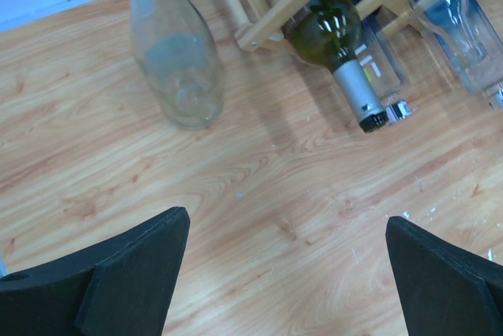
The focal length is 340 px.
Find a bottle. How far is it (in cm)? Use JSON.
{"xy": [172, 40], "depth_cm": 29.8}
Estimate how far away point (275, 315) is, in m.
0.432
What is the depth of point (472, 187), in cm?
50.0
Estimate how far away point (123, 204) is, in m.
0.438
